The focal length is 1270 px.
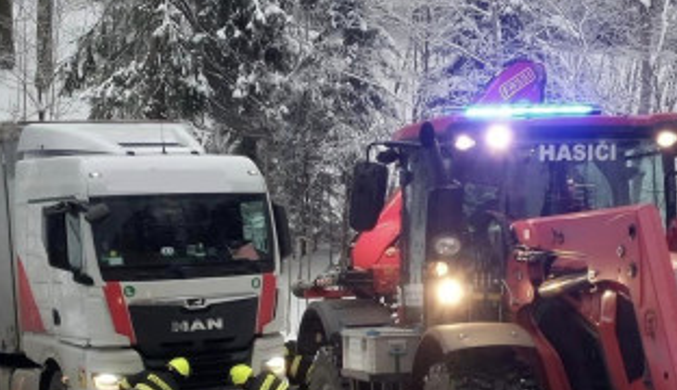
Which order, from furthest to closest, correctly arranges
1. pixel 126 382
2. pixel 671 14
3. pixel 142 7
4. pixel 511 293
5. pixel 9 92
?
1. pixel 9 92
2. pixel 142 7
3. pixel 671 14
4. pixel 126 382
5. pixel 511 293

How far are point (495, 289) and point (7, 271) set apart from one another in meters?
8.79

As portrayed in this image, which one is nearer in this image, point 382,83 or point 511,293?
point 511,293

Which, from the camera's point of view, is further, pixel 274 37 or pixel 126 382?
pixel 274 37

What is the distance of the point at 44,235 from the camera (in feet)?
44.7

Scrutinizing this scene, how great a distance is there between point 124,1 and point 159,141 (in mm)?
10416

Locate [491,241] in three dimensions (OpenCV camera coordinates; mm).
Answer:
(881, 267, 7302)

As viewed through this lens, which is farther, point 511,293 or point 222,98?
point 222,98

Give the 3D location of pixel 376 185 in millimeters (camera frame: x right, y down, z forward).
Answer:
(237, -59, 7858)

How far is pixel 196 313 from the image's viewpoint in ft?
43.3

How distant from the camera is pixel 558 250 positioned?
21.2 feet

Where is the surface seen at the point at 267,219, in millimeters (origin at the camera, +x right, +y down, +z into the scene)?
(-742, 274, 13879)

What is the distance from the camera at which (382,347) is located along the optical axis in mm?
7770

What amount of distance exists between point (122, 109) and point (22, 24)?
1400 centimetres

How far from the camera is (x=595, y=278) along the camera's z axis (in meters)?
6.00

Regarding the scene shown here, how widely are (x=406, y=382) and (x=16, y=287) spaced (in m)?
7.75

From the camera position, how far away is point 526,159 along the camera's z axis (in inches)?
293

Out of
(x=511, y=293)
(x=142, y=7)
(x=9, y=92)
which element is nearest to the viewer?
(x=511, y=293)

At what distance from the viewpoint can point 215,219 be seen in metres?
13.6

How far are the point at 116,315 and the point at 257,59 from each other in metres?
13.2

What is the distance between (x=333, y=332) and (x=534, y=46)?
12.1 metres

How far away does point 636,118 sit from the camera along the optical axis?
7.57 meters

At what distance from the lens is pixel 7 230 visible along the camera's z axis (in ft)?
48.1
